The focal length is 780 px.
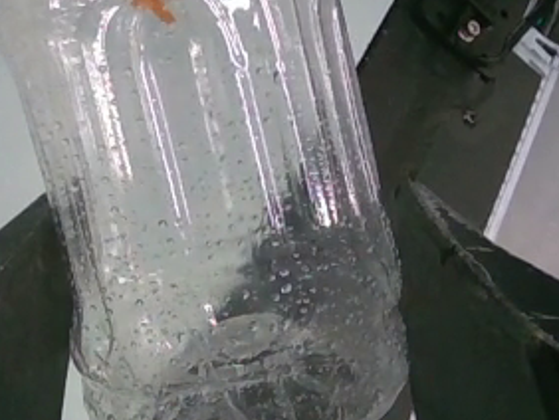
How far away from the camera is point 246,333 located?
0.13m

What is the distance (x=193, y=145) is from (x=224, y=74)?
0.043 feet

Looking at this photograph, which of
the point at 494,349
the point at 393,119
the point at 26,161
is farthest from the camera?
the point at 393,119

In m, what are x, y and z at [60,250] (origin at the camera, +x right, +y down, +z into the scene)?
(-0.035, 0.006, 0.125)

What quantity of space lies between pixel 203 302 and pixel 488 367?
0.06m

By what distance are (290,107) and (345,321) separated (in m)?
0.04

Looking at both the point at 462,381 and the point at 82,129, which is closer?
the point at 462,381

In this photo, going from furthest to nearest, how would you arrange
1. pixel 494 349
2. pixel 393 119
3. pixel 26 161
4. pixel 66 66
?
pixel 393 119, pixel 26 161, pixel 66 66, pixel 494 349

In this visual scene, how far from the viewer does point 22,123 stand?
33.4cm

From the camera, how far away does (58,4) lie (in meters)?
0.12

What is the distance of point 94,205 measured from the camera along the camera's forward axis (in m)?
0.13

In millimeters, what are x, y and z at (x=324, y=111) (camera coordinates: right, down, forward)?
(8, -17, 136)

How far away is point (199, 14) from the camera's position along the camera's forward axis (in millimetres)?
127

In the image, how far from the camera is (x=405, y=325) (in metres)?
0.13

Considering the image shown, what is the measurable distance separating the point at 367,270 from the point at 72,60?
6.2cm

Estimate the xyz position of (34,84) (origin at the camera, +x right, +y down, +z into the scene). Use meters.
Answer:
(-0.041, -0.021, 0.127)

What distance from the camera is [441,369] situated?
0.10 m

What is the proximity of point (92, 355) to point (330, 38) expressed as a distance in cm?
6.8

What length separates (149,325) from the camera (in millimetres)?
129

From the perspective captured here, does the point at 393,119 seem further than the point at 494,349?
Yes

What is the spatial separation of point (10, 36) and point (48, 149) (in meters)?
0.02

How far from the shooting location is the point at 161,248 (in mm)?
128
